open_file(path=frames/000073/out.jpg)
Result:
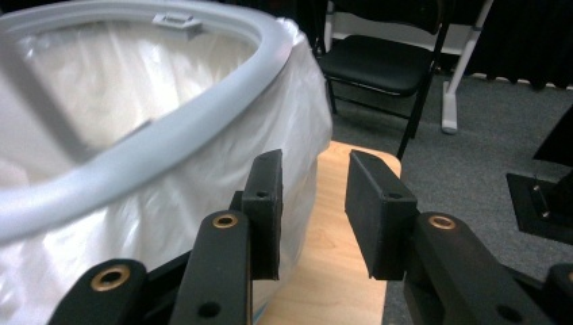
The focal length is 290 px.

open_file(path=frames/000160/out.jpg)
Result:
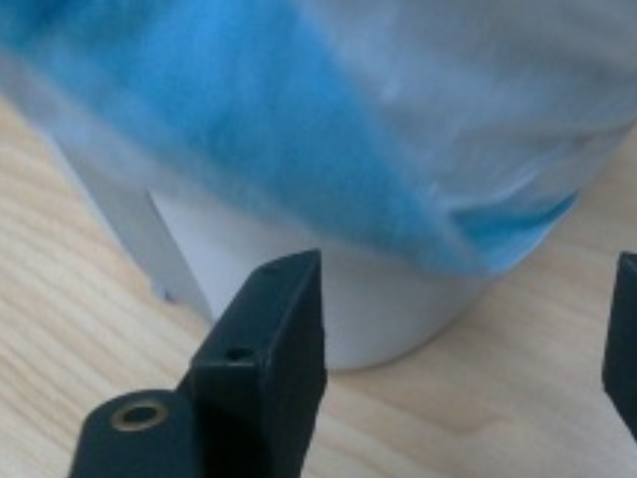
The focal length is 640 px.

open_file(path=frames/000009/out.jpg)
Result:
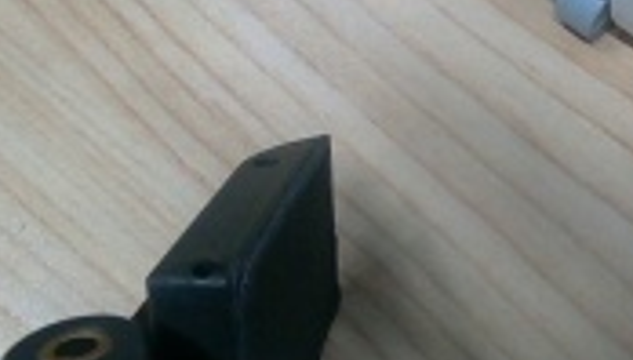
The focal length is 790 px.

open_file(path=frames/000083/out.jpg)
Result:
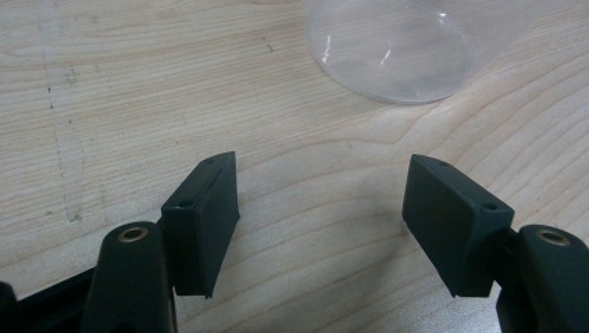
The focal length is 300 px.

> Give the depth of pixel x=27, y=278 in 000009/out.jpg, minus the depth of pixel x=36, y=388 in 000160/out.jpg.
-4.5 in
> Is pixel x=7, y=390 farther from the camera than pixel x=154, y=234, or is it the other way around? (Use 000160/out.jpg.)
pixel x=7, y=390
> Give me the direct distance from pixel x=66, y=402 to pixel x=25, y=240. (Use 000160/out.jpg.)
approximately 3.0 in
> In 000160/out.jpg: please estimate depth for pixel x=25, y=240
approximately 10.7 in
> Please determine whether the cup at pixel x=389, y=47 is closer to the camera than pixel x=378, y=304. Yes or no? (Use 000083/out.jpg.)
no
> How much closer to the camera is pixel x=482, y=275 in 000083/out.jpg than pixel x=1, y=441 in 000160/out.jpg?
6.0 in
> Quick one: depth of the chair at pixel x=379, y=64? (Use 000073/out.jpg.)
approximately 42.2 in
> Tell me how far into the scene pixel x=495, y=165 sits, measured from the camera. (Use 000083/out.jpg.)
approximately 5.0 in
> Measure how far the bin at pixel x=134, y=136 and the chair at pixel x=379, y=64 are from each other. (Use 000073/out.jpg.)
approximately 43.7 in
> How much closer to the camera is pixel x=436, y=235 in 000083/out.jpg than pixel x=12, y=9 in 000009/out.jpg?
2.6 in
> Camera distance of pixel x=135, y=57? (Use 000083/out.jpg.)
approximately 5.6 in
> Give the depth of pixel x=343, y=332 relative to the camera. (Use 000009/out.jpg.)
approximately 4.2 in
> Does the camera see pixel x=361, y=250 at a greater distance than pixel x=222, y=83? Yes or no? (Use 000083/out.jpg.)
no
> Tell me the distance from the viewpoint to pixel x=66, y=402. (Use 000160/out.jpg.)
approximately 9.0 in
